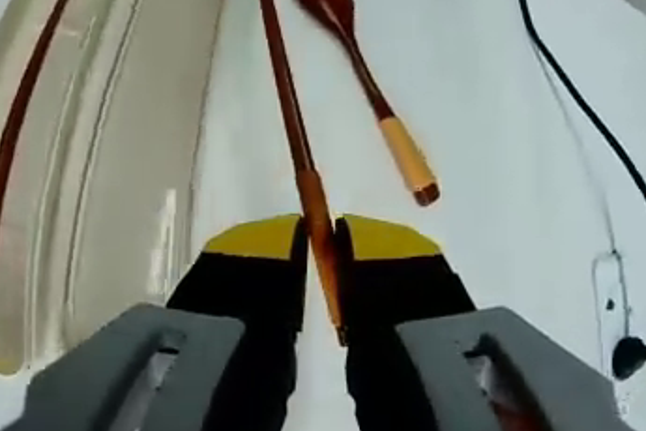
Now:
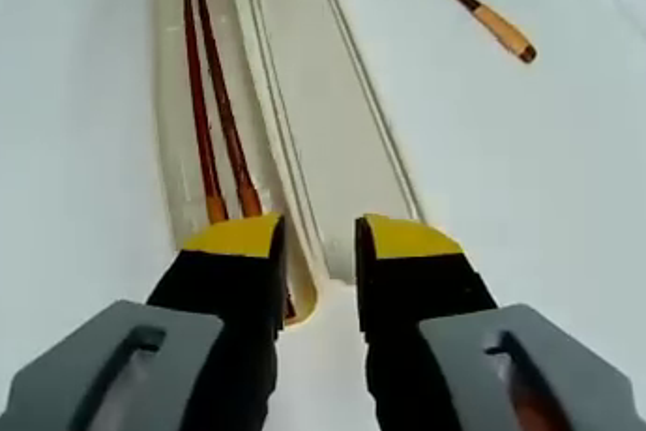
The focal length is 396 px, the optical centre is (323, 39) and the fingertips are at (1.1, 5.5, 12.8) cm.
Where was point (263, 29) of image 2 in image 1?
[121, 63]
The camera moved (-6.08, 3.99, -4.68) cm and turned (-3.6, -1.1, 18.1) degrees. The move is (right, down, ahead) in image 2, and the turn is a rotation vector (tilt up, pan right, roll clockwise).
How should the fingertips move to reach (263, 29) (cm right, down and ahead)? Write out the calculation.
Match in image 1: (121, 63)
Lens distortion: too large to triangulate
Depth ≈ 23.7 cm
Right of the camera = (x − centre x) × depth ÷ focal length = (263 − 323) × 23.7 ÷ 396 = -3.6 cm
Down from the camera = (y − centre y) × depth ÷ focal length = (29 − 39) × 23.7 ÷ 396 = -0.6 cm
Offset = (right, down, depth) − fingertips = (-3.6, -0.6, 23.7) − (1.1, 5.5, 12.8) = (-4.7, -6.1, 10.9) cm
If I closed now, would that point be between the fingertips? no
